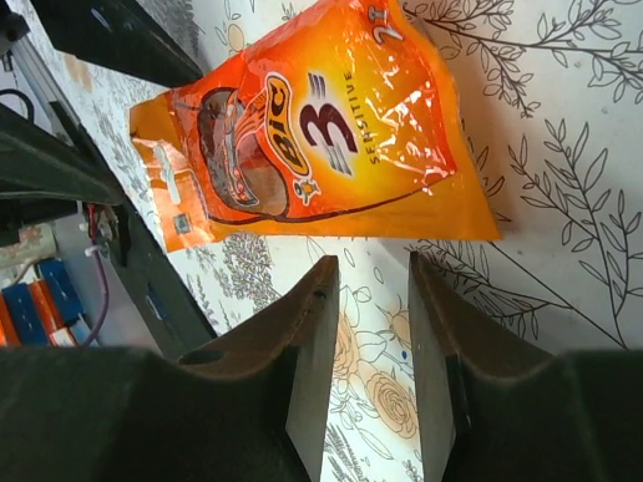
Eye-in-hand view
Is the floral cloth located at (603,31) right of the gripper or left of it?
Right
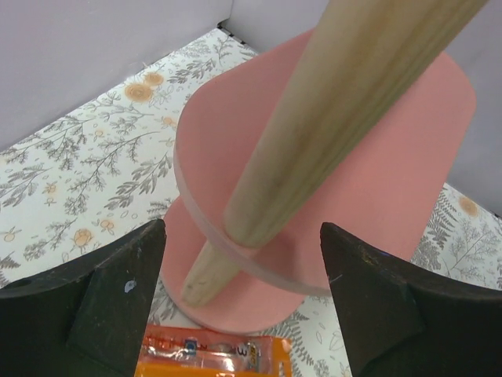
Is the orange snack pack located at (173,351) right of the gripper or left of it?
Left
